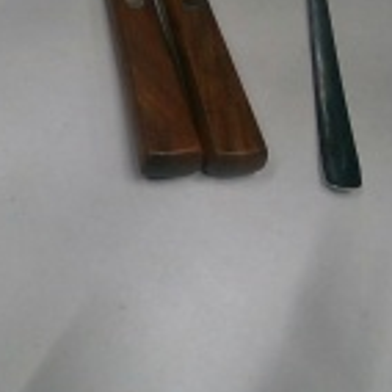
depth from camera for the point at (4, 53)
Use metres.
0.176 m
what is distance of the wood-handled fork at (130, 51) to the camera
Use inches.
6.7 in
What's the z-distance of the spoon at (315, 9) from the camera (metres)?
0.206 m
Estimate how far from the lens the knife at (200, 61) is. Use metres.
0.170 m
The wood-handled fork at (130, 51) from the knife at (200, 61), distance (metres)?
0.020 m
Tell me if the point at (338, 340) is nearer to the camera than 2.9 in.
No
